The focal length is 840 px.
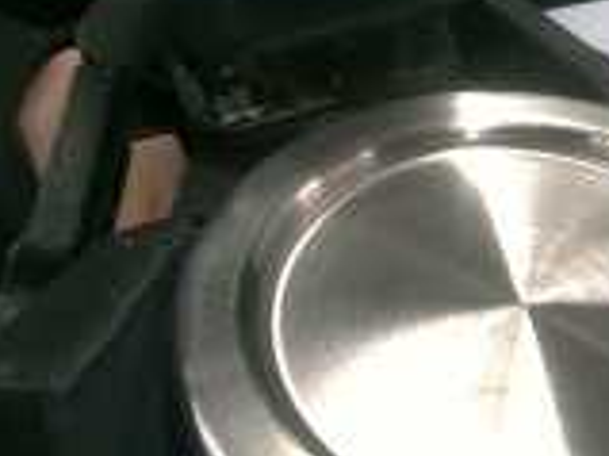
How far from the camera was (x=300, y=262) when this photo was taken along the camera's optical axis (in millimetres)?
82

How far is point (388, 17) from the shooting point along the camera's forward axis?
11.9 cm

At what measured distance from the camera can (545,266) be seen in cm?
7.7

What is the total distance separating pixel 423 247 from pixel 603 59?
0.304 ft

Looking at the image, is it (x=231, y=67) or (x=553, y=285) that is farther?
(x=231, y=67)

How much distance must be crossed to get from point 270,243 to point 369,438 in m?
0.022

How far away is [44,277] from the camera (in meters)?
0.130

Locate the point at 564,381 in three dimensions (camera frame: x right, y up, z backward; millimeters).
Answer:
(23, -13, -70)

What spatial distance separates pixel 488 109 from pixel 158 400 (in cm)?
4.5

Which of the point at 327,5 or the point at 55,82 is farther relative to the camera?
the point at 55,82

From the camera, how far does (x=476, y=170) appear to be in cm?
8.5

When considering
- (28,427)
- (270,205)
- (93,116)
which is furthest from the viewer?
(93,116)

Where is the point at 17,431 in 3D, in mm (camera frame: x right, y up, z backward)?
(-20, -15, -64)

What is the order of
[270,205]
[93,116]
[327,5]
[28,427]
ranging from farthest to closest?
[93,116] → [327,5] → [270,205] → [28,427]

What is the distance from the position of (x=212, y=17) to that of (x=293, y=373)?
63 mm

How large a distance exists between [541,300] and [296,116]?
72 mm

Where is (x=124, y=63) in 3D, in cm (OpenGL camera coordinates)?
(-2.8, 2.7, -14.1)

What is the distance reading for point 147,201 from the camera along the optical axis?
15.2 cm

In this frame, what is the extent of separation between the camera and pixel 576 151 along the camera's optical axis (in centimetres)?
8.5

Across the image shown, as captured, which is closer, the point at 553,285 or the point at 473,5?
the point at 553,285

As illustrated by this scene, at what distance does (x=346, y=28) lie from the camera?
0.118m

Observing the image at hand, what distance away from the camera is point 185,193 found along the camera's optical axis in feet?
0.458

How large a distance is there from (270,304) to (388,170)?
0.062 feet
